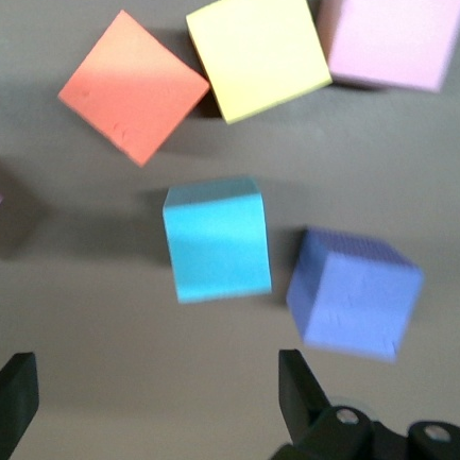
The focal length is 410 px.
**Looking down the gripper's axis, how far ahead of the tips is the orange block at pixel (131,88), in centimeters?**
7.9 cm.

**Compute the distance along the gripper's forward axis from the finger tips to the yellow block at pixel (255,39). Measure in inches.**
2.6 in.

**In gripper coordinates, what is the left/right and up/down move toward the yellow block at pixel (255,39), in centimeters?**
Right by 4.8 cm, up by 14.0 cm.

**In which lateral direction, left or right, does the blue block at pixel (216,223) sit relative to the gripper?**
Right.

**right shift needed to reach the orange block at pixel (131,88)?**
No.

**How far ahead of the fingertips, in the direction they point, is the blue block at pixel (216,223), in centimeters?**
8.6 cm.

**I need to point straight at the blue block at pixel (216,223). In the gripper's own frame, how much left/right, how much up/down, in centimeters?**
Right by 2.9 cm, up by 4.0 cm.

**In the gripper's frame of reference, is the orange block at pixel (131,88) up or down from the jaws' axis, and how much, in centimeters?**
Up by 11.7 cm.

